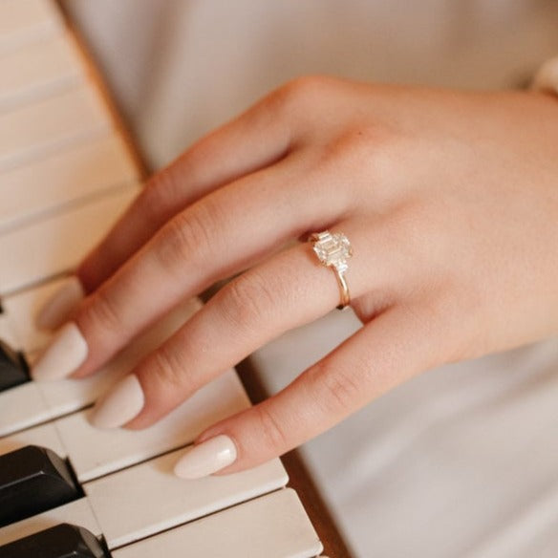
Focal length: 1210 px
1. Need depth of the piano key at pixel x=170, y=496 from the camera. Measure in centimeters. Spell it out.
twenty-nine centimetres
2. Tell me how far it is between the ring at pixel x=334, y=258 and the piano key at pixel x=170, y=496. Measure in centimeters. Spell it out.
seven centimetres
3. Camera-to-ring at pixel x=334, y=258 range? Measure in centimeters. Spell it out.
thirty-one centimetres
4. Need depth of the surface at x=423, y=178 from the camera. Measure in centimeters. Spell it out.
thirty-four centimetres
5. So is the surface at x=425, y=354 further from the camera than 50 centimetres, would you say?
no
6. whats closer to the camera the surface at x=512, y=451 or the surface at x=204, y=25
the surface at x=512, y=451
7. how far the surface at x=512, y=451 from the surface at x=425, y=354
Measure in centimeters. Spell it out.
five centimetres
